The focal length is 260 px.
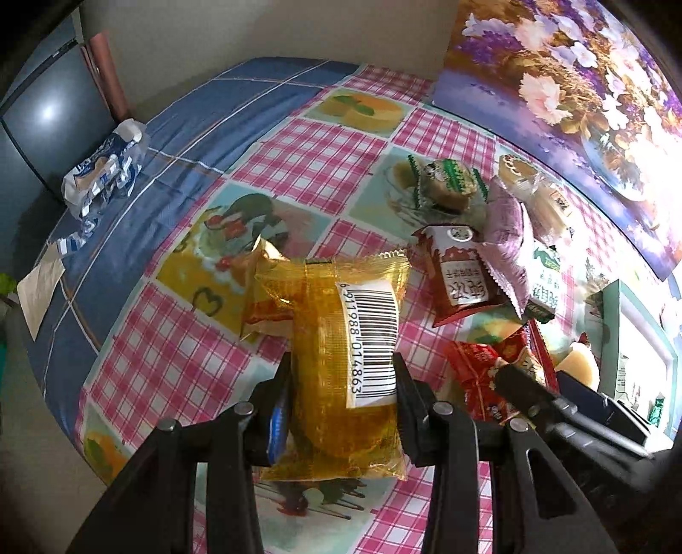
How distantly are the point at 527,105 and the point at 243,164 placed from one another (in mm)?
386

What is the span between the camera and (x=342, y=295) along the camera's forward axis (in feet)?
0.327

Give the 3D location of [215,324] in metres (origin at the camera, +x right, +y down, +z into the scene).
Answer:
(-0.090, 0.023, 0.174)

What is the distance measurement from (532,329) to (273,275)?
18.0cm

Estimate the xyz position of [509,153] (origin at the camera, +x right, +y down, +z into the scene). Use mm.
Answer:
(234, -193, 267)

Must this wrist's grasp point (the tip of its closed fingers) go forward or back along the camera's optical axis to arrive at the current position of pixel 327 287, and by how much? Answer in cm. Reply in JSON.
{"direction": "back", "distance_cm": 2.8}

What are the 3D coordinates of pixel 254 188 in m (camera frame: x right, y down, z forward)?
(-0.080, -0.098, 0.223)

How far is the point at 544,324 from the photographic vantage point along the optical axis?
178 mm

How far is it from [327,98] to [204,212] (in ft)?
0.794

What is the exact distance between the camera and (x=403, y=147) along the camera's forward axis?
0.251 meters

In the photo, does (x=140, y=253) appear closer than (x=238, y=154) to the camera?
Yes

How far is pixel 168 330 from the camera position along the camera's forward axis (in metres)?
0.170

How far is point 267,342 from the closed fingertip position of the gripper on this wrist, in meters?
0.063

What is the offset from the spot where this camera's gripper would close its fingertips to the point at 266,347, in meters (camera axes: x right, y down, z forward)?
(-0.049, 0.002, 0.039)

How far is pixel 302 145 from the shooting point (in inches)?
9.77

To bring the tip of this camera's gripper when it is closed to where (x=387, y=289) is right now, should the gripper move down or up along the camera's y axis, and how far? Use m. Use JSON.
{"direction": "up", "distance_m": 0.036}

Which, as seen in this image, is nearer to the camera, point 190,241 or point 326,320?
point 326,320

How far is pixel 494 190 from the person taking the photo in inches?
7.29

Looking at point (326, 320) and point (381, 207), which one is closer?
point (326, 320)

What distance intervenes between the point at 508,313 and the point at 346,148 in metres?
0.224

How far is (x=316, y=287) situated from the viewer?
10.4cm

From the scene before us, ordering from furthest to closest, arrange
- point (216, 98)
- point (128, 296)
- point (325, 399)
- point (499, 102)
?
1. point (216, 98)
2. point (499, 102)
3. point (128, 296)
4. point (325, 399)

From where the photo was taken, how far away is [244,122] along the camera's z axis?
27.1cm

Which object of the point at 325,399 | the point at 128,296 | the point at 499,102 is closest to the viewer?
the point at 325,399

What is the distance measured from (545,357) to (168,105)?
0.646 metres

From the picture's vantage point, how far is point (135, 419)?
141mm

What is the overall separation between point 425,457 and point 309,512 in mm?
123
